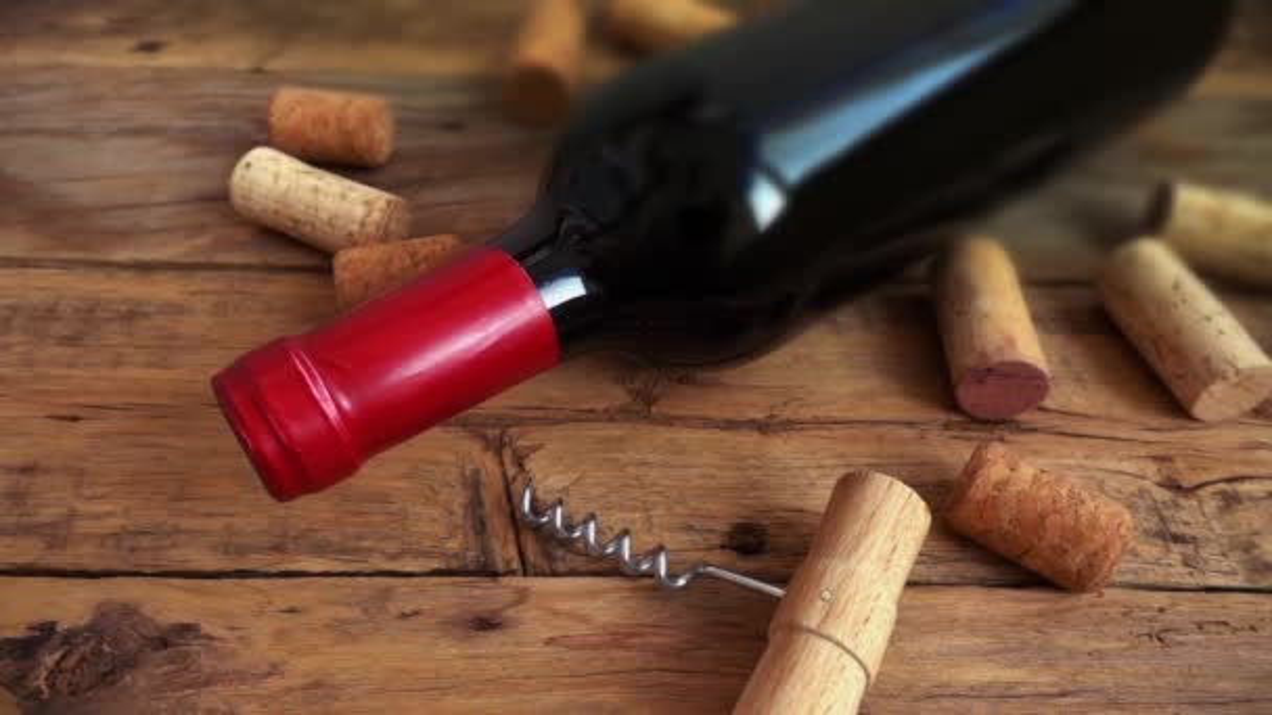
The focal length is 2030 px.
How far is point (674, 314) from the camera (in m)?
0.390
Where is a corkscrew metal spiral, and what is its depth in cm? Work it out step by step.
Position in the image: (624, 548)
Opposite edges: (519, 511), (781, 596)
Size in pixels = √((781 - 519)² + (596 - 511)²) = 275 px
True size ≈ 5.5 cm
Distance from the camera = focal length · true size / size in pixels = 2030 · 5.5 / 275 = 40.6 cm
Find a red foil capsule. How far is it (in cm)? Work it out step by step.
Position in the image: (388, 371)
Opposite edges: (241, 442), (538, 300)
Size in pixels = √((538 - 241)² + (442 - 300)²) = 329 px
True size ≈ 5.8 cm
Distance from the camera = focal length · true size / size in pixels = 2030 · 5.8 / 329 = 35.8 cm
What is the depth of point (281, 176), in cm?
45.8
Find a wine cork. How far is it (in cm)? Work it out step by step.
Position in the image: (1185, 333)
Opposite edges: (1116, 254), (1252, 408)
Size in pixels = √((1252 - 1116)² + (408 - 254)²) = 205 px
True size ≈ 4.5 cm
Distance from the camera = focal length · true size / size in pixels = 2030 · 4.5 / 205 = 44.6 cm
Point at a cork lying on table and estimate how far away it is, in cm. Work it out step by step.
Position in the image: (988, 333)
Opposite edges: (965, 241), (1009, 419)
Size in pixels = √((1009 - 965)² + (419 - 241)²) = 183 px
True size ≈ 3.9 cm
Distance from the camera = focal length · true size / size in pixels = 2030 · 3.9 / 183 = 43.3 cm
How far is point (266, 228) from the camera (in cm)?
46.6
